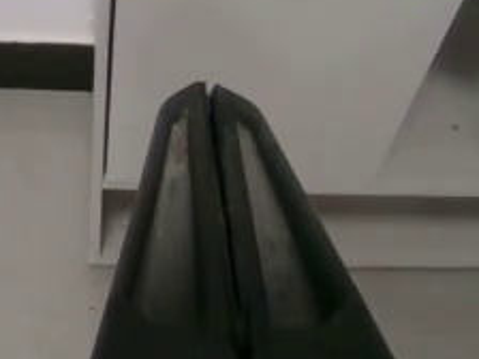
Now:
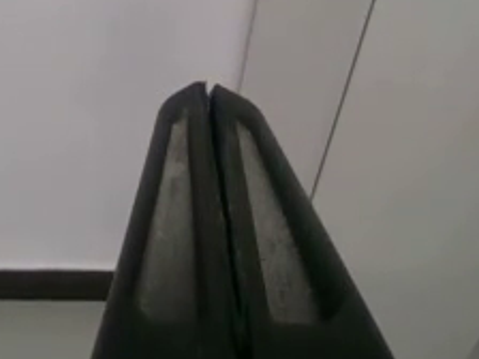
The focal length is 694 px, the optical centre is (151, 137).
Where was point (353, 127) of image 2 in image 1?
out of view
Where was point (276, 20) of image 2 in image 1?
out of view
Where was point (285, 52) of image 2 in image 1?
out of view
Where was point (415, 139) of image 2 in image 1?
out of view
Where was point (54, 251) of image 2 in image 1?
out of view
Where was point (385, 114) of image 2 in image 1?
out of view
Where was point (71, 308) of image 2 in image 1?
out of view
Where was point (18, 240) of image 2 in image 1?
out of view
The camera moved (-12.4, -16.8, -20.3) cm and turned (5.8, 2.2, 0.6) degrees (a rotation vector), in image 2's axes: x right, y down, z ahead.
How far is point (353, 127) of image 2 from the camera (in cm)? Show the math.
Match in image 1: out of view, so can't triangulate
Estimated depth ≈ 41.5 cm
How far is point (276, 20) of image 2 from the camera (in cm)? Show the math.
Match in image 1: out of view, so can't triangulate
Estimated depth ≈ 52.4 cm
